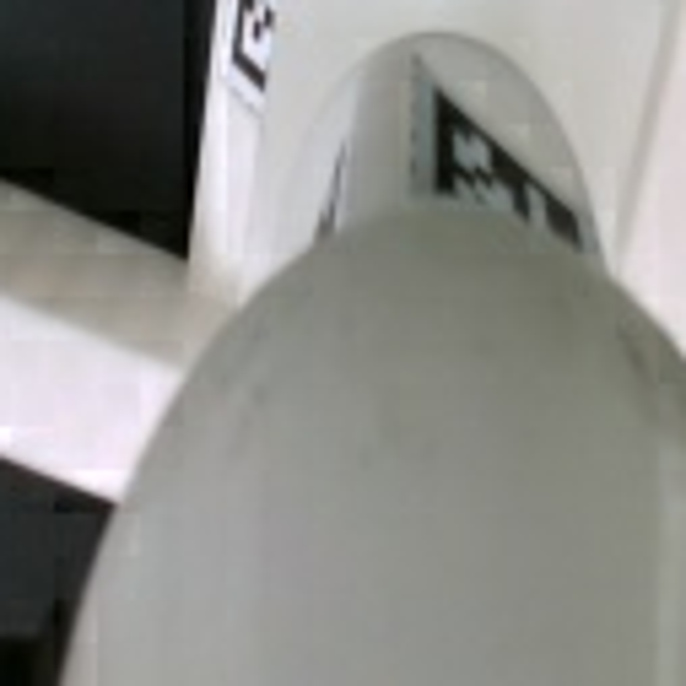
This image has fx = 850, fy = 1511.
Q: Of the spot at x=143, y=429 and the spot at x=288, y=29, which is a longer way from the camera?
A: I think the spot at x=143, y=429.
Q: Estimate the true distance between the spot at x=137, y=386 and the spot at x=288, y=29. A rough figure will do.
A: Estimated: 7 cm.
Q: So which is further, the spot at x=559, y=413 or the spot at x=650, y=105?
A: The spot at x=650, y=105, it's more distant.
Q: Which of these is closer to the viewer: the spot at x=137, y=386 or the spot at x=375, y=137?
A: Should be the spot at x=375, y=137.
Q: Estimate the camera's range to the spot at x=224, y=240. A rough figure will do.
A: Its depth is about 19 cm.
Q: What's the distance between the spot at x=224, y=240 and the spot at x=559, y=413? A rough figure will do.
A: About 15 cm.
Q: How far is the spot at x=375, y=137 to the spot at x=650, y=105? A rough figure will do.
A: I'd say 9 cm.
